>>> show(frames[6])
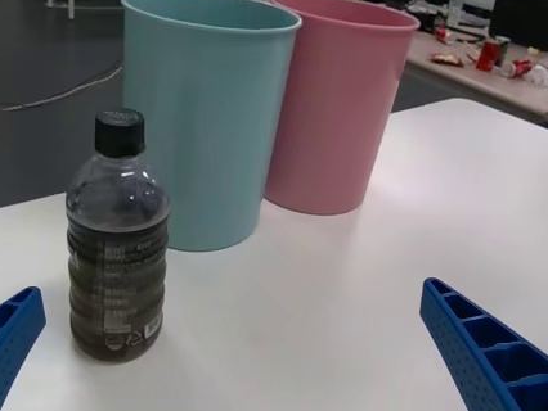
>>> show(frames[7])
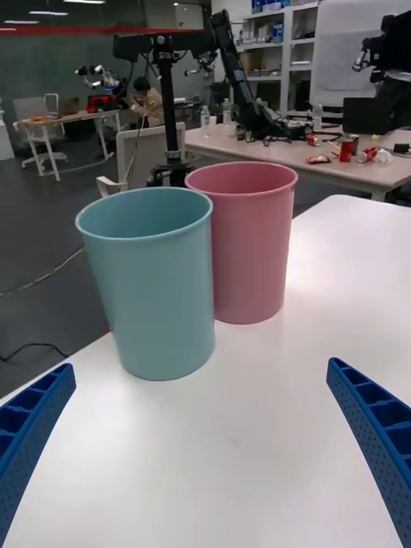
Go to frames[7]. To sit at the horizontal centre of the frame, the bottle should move left.
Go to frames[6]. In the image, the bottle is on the left.
